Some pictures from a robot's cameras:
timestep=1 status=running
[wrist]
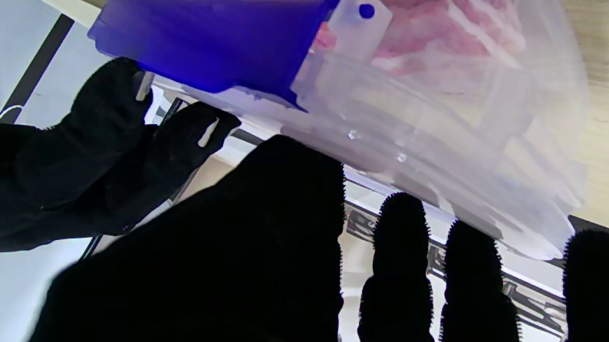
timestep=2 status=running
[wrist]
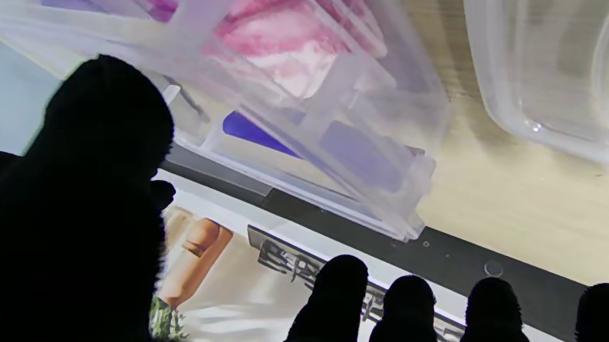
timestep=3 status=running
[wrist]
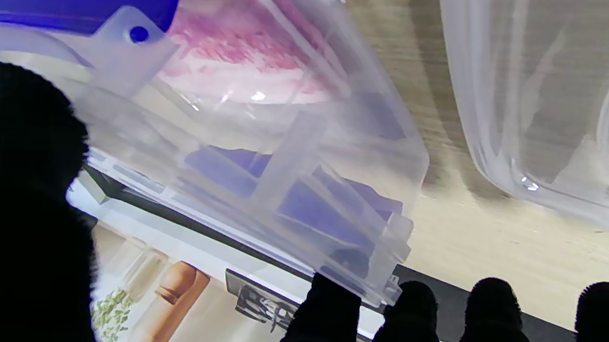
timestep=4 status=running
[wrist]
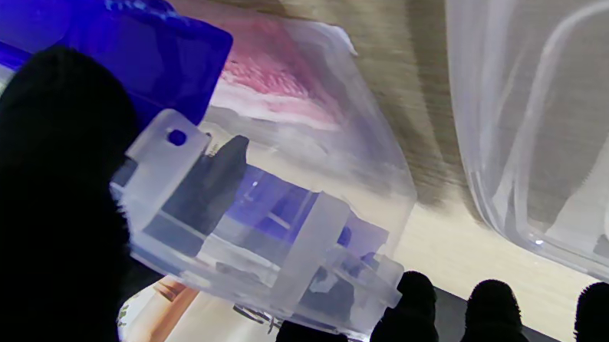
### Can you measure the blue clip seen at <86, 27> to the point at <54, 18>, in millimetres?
18 mm or so.

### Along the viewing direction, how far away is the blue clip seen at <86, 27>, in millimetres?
Estimated at 114 mm.

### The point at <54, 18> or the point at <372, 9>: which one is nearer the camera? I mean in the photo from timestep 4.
Pretty sure it's the point at <372, 9>.

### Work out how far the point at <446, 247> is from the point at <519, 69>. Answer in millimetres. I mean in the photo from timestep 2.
Roughly 398 mm.

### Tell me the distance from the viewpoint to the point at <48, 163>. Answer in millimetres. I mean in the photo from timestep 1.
The camera is 146 mm from the point at <48, 163>.

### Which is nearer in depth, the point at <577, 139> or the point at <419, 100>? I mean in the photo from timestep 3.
The closer one is the point at <577, 139>.

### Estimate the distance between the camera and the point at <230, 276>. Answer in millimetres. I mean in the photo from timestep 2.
The camera is 655 mm from the point at <230, 276>.

